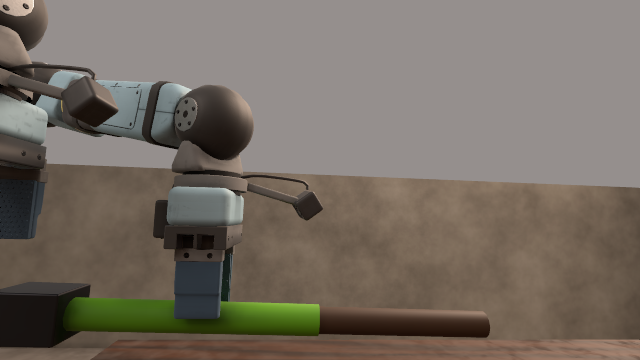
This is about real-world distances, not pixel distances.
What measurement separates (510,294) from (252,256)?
1741mm

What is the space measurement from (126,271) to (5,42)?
7.172ft

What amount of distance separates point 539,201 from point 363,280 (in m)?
1.36

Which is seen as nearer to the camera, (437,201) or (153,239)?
(153,239)

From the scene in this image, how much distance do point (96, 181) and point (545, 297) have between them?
304.5 centimetres

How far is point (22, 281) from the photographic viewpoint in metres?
2.04

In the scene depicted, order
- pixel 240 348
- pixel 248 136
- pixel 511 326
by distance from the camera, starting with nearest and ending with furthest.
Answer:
pixel 248 136
pixel 240 348
pixel 511 326

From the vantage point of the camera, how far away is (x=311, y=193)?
356mm

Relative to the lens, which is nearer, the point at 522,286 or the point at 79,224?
the point at 79,224

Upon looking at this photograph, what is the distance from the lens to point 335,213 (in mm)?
2256

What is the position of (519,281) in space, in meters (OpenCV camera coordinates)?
(1.353, 0.688, 2.315)

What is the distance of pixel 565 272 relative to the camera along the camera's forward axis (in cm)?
235.1

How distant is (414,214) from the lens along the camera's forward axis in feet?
7.55

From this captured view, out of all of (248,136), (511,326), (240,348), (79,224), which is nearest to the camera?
(248,136)

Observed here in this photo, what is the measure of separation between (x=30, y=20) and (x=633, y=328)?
3367 mm

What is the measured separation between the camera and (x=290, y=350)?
2.201ft

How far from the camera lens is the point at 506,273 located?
2.31 metres

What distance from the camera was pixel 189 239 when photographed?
30.3 cm

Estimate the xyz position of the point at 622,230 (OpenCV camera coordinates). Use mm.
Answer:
(2146, 358, 2422)

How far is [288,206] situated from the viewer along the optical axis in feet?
7.33

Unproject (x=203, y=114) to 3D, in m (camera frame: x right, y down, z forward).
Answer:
(-0.106, -0.060, 0.312)

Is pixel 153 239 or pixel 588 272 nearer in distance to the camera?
pixel 153 239

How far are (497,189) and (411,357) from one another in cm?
203.8
